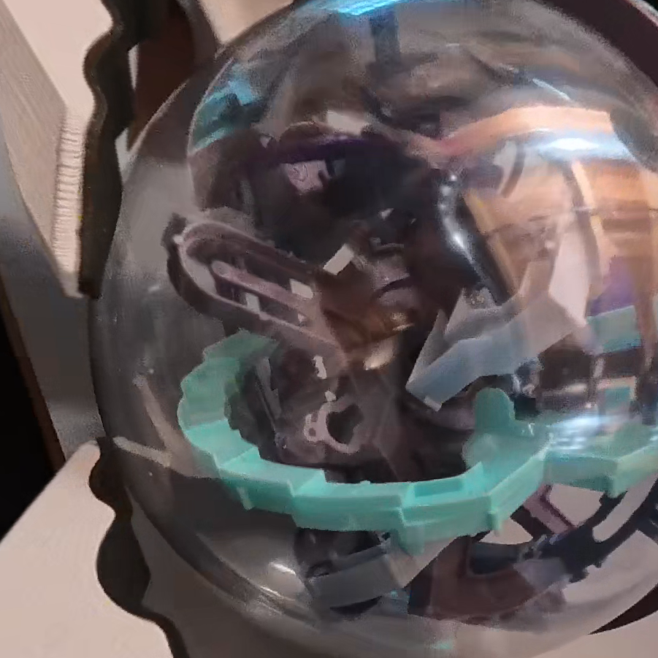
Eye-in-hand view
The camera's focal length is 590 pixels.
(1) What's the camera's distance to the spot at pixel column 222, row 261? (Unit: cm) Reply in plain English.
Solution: Estimated at 10.9 cm.
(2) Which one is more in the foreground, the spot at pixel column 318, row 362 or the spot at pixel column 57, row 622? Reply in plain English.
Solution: The spot at pixel column 57, row 622 sits closer.
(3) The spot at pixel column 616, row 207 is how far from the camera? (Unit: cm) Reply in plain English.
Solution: Depth: 9.5 cm.
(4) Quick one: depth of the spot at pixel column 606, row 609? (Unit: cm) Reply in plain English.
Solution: Roughly 9.7 cm.
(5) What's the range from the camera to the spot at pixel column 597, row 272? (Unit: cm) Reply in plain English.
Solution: Its depth is about 9.3 cm.
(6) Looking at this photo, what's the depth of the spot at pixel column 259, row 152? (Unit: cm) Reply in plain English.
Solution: 11.2 cm.
